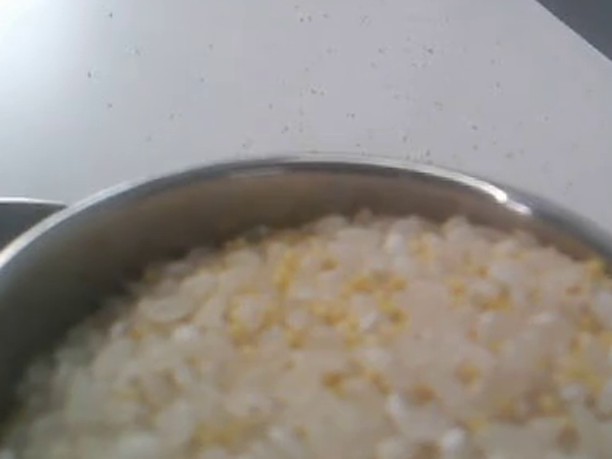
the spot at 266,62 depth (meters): 0.486
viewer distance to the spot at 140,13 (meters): 0.502
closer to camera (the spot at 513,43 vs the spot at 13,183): spot at 13,183
